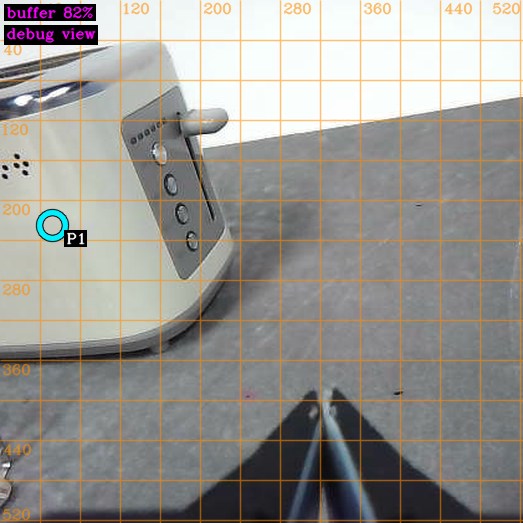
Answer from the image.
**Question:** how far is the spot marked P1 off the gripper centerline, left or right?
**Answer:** left 15.9 cm

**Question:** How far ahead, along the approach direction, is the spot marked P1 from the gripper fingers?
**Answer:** 21.7 cm

